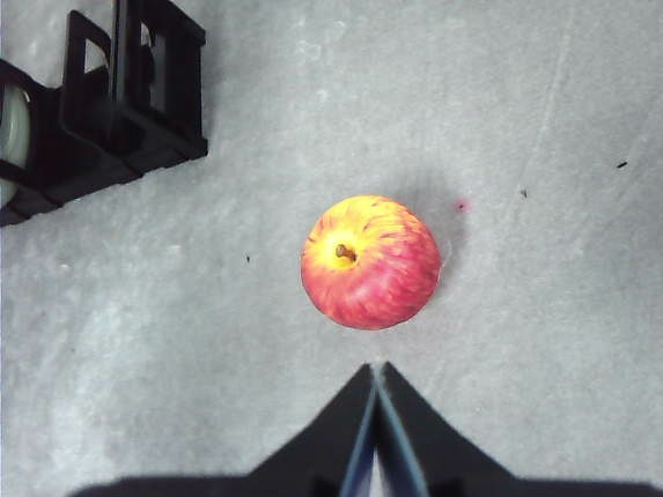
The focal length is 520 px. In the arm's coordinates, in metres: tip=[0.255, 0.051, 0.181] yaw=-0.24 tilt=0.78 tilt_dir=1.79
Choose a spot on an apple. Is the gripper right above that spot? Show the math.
Apple: pixel (371, 261)
Going straight down, the gripper lands at: (505, 414)
Offset right in the image ≈ -0.050 m
Offset up in the image ≈ 0.073 m
Image right, in the arm's axes = (cos(yaw), sin(yaw)) = (cos(-0.24), sin(-0.24)) = (0.971, -0.238)
Image up, in the arm's axes = (-sin(yaw), cos(yaw)) = (0.238, 0.971)
Move = offset right × image right + offset up × image up = -0.050 × (0.971, -0.238) + 0.073 × (0.238, 0.971) = (-0.031, 0.083) m
New position = tip + move = (0.255, 0.051) + (-0.031, 0.083) = (0.224, 0.134) m
Distance to move = √((-0.031)² + 0.083²) = 0.089 m
Lined up (within 0.02 m)? 0.089 ≥ 0.02, so no
